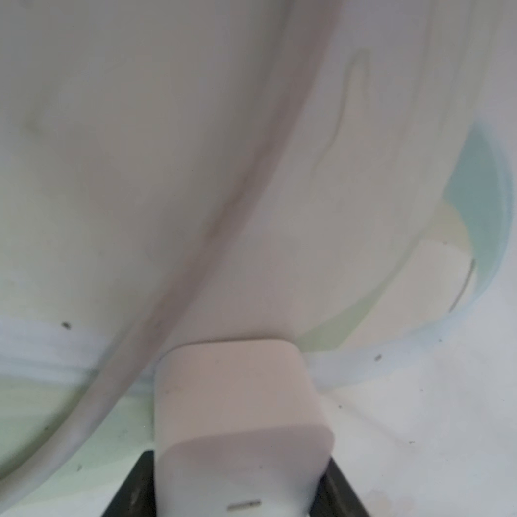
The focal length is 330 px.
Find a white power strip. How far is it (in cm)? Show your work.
Position in the image: (244, 438)
Endpoints: (155, 465), (327, 462)
Size in the image = sqrt((327 - 155)^2 + (465 - 462)^2) = 172 px
Real size ≈ 3.9 cm
Depth = focal length * real size / size in the image = 330 * 3.9 / 172 = 7.5 cm
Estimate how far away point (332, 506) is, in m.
0.074
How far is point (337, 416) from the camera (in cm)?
12.2
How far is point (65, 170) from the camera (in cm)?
5.6
